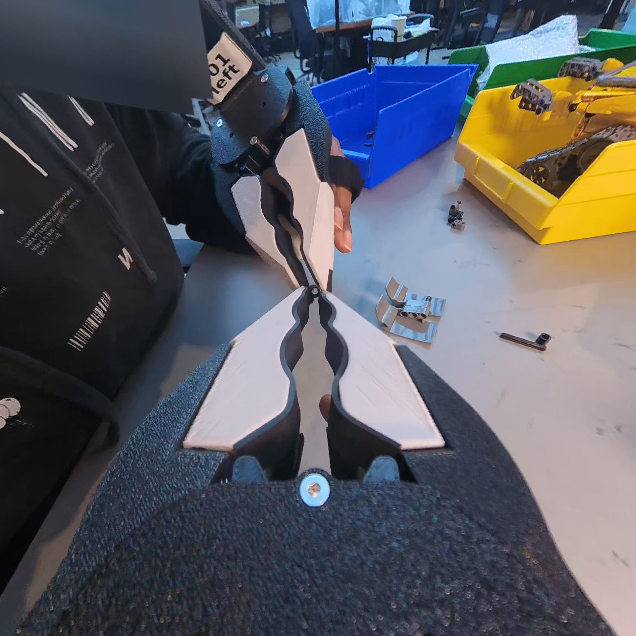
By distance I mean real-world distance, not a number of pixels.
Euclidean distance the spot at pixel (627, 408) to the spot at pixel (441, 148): 49.2 centimetres
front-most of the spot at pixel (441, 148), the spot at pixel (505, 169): The spot at pixel (505, 169)
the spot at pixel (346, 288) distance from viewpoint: 28.4 centimetres
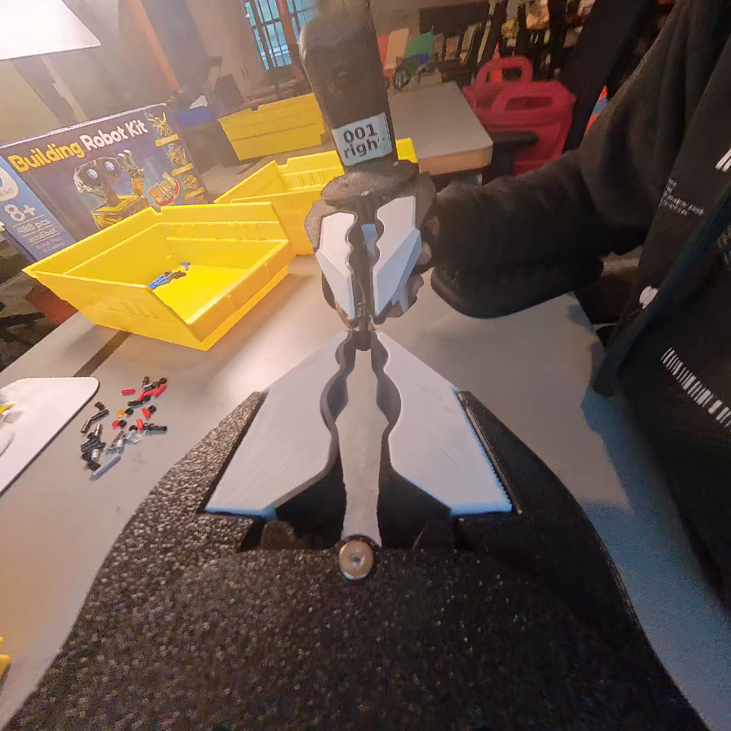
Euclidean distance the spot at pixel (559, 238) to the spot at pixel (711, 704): 32.1 centimetres
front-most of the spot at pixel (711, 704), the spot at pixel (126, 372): The spot at pixel (711, 704)
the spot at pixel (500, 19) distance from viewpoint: 229.1 centimetres
